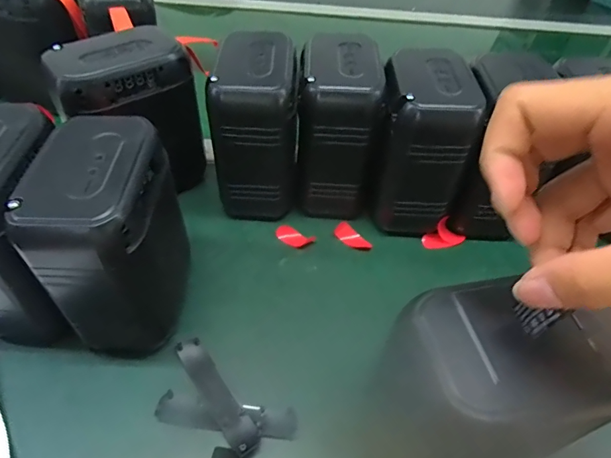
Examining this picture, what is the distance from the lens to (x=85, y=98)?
0.350 metres

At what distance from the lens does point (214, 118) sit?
0.357 metres

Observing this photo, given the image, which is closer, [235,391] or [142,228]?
[142,228]

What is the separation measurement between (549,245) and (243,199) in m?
0.297

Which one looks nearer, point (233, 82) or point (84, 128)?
point (84, 128)

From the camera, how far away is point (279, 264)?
16.50 inches

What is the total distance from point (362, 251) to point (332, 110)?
147 mm

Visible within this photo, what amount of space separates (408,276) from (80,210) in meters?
0.297

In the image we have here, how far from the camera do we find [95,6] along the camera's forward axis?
449mm

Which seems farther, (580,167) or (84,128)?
(84,128)

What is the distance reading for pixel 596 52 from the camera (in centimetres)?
92.8

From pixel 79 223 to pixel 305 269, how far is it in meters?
0.219

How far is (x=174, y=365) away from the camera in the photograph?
345mm

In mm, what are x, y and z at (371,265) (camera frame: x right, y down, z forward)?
(66, 37, 430)

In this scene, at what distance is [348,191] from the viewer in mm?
436

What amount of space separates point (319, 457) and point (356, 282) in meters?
0.158

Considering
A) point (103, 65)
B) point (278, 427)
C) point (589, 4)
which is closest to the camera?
point (278, 427)

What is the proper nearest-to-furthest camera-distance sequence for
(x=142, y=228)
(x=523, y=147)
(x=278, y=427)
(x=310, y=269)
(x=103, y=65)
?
(x=523, y=147), (x=142, y=228), (x=278, y=427), (x=103, y=65), (x=310, y=269)

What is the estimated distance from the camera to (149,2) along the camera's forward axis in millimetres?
475

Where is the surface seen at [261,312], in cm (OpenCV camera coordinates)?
(-3.9, 7.4, 38.2)

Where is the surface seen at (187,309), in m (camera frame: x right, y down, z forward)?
(-0.102, 0.069, 0.370)

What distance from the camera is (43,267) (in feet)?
0.853

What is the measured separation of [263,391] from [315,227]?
0.577ft
